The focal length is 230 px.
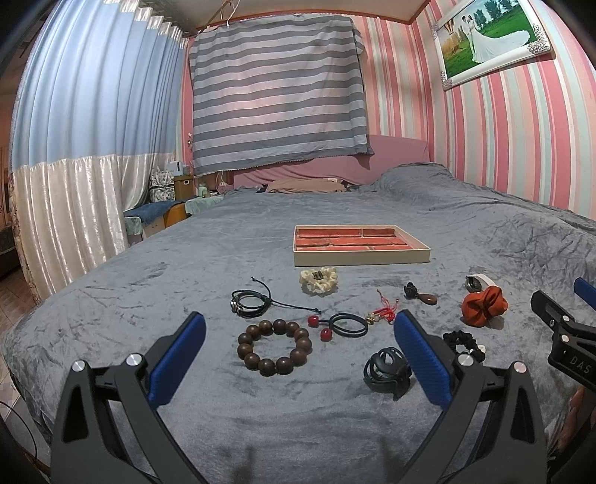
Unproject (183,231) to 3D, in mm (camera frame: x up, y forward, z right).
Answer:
(51, 833, -459)

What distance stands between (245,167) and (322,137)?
0.79 meters

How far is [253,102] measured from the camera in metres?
1.91

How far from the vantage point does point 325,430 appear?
0.15 metres

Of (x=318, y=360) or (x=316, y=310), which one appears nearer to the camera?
(x=318, y=360)

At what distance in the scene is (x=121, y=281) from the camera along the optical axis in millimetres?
423

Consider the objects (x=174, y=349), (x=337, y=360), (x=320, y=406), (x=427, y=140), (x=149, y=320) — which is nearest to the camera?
(x=174, y=349)

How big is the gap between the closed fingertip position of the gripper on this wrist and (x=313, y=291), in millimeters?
275

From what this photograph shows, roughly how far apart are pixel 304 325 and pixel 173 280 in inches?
12.09

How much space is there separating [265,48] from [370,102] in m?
1.24

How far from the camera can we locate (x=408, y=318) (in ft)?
0.32

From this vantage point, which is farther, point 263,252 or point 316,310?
point 263,252

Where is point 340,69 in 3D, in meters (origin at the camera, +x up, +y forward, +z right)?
(1.706, 1.737, 0.409)

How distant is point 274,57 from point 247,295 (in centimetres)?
236.8

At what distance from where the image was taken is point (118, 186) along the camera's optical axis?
1.31 metres

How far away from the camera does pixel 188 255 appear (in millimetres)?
583

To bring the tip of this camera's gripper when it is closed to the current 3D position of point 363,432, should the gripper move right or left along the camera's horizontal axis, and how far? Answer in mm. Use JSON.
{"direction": "right", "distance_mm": 57}

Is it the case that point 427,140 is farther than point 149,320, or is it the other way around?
point 427,140

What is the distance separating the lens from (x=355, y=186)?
2.06 metres

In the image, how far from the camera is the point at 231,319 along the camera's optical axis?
0.33 m

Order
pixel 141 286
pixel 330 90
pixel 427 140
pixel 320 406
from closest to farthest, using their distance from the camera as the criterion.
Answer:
pixel 320 406, pixel 141 286, pixel 330 90, pixel 427 140

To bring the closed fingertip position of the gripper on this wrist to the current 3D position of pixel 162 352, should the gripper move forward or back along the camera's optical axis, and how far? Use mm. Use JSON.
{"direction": "back", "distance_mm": 60}

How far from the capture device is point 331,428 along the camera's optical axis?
154mm

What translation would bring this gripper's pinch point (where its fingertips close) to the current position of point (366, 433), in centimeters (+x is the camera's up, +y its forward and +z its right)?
(-13.1, 1.3, 6.0)

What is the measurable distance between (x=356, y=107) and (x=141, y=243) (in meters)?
2.04

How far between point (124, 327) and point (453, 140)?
7.756ft

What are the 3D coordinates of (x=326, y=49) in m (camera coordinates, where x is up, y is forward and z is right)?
(1.936, 1.661, 0.277)
